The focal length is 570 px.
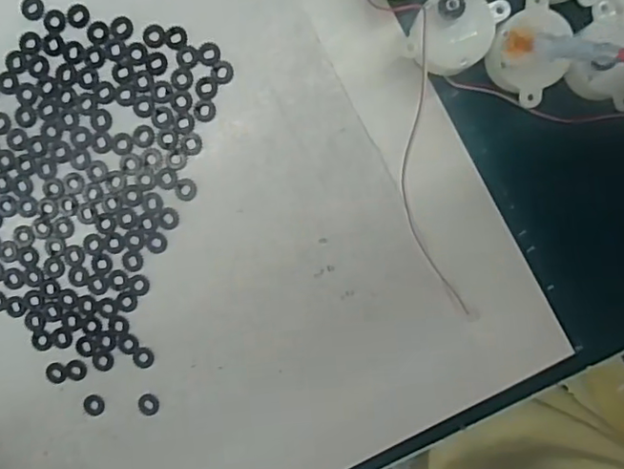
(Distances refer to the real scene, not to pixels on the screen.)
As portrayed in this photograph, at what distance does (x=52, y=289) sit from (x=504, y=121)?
0.230 meters

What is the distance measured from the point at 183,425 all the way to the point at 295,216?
0.118 m

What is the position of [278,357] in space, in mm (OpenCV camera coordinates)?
(-17, 60, 277)

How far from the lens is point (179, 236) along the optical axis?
27.2cm

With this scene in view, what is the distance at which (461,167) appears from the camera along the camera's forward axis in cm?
28.0

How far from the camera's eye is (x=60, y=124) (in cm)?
26.3

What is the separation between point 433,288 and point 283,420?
0.316 ft

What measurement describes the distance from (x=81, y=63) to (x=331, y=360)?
185 mm

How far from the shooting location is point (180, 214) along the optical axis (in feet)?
0.889

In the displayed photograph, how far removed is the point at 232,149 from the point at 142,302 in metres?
0.087

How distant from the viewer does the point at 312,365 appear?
278 millimetres

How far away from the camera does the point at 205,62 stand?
0.266 meters

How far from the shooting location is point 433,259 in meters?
0.280

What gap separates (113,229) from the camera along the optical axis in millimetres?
269

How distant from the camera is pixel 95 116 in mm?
264

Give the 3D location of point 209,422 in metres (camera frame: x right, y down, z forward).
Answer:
(-0.051, 0.094, 0.278)

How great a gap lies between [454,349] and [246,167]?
0.430 feet

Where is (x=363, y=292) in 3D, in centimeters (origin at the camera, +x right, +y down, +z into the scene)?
(2.4, 2.8, 27.8)
